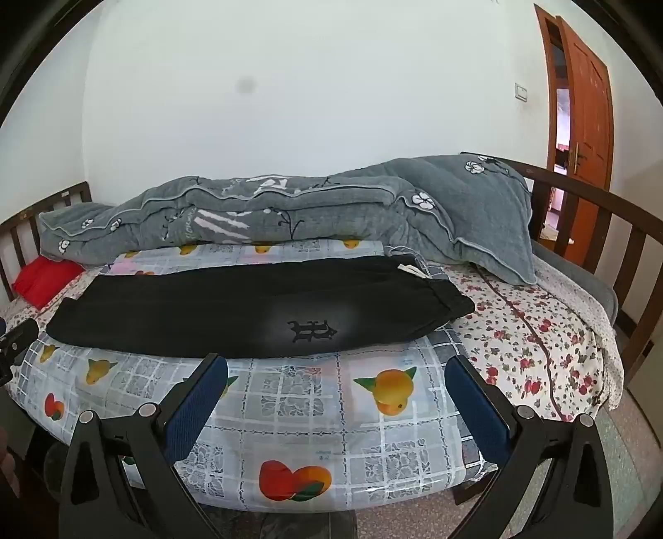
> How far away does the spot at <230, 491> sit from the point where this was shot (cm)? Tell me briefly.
19.7 cm from the camera.
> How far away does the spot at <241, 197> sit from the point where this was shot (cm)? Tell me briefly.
67.0 cm from the camera.
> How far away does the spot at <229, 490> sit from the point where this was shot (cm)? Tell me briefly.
19.8 cm from the camera.
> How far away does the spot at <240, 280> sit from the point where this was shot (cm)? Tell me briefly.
53.3 cm from the camera.
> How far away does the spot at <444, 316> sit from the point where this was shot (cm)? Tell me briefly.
37.5 cm from the camera.
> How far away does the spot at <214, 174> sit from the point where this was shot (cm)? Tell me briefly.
86.8 cm from the camera.
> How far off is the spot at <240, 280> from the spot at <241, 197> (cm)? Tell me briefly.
Straight line: 28.1 cm.
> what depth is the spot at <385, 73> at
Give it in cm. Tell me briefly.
It's 72.4 cm away.
